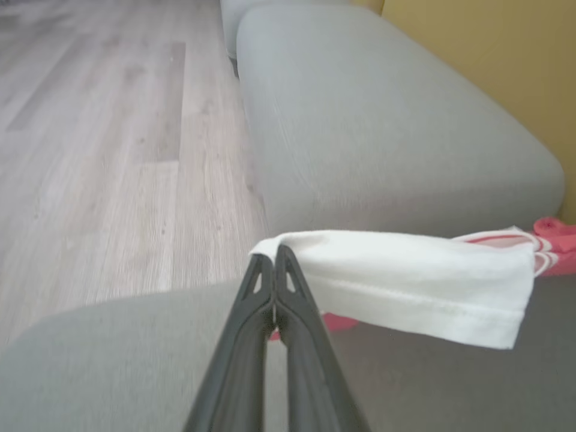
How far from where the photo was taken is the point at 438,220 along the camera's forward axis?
522mm

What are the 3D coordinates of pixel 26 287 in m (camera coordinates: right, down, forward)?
(-0.664, 0.182, 0.685)

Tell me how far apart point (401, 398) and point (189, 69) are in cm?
175.1

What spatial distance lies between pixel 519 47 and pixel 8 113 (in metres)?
1.863

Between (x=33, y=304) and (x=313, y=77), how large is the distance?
0.877m

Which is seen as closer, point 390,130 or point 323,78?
point 390,130

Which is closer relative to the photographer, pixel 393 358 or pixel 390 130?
pixel 393 358

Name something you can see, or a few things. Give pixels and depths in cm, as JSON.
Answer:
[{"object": "garment", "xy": [404, 282], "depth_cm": 13.2}]

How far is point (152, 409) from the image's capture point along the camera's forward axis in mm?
237

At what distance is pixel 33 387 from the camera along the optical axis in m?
0.249

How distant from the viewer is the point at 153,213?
0.878 m

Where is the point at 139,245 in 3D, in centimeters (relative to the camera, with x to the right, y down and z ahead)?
(-41.8, 8.2, 80.0)

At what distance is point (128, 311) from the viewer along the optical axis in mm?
316

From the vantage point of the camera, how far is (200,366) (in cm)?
26.4

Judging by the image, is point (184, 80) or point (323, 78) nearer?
point (323, 78)

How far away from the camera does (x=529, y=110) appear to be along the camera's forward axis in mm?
696

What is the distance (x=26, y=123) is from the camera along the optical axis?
1.165 metres

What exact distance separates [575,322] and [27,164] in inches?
57.26
